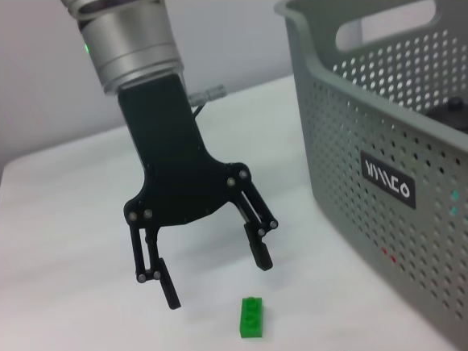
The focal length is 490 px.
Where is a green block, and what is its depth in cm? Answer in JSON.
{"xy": [252, 306], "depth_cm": 37.5}
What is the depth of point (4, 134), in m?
0.739
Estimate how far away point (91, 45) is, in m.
0.314
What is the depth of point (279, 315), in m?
0.376
